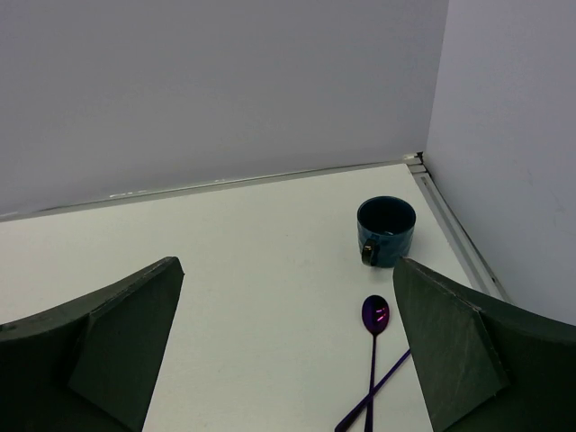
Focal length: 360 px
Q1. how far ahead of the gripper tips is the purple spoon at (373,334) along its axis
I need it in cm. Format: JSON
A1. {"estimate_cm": 11.8}

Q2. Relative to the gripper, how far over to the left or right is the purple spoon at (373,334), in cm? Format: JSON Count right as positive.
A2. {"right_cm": 12.4}

